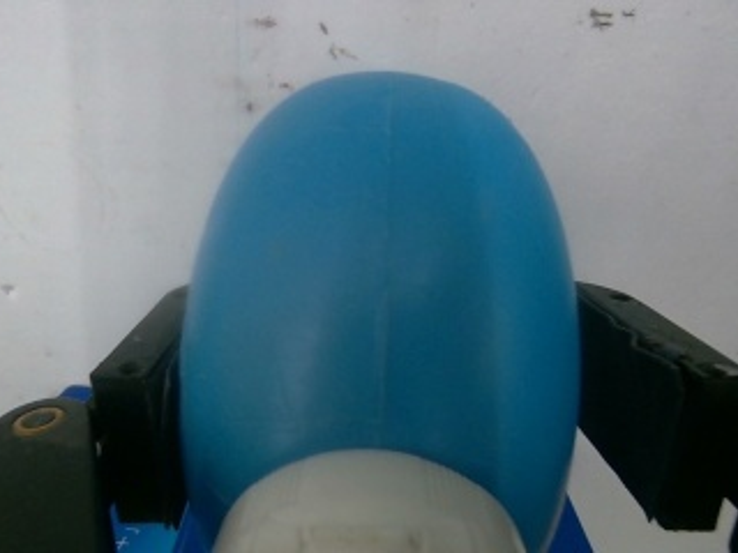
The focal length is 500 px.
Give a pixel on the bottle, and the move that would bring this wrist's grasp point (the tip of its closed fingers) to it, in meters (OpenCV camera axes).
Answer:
(377, 312), offset (-0.002, -0.003, -0.047)

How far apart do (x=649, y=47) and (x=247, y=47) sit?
0.152 m

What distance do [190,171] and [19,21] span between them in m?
0.086

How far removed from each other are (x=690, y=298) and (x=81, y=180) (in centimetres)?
27.4

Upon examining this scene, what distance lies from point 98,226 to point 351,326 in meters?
0.196

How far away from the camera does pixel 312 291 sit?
68 millimetres

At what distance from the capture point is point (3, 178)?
212mm

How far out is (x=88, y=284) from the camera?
9.03 inches

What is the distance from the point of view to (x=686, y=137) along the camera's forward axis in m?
0.204

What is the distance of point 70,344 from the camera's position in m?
0.241

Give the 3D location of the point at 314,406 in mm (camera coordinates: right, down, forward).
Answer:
(-7, 17, 65)

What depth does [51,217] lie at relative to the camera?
21.8cm

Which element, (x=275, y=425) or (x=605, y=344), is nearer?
(x=275, y=425)

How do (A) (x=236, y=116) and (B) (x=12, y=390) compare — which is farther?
(B) (x=12, y=390)

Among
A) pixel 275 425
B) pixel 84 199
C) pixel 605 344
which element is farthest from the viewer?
pixel 84 199

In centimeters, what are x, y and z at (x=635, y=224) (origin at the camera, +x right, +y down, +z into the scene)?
(11.2, -2.2, 21.7)

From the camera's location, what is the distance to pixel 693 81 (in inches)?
7.76

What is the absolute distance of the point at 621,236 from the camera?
8.61 inches
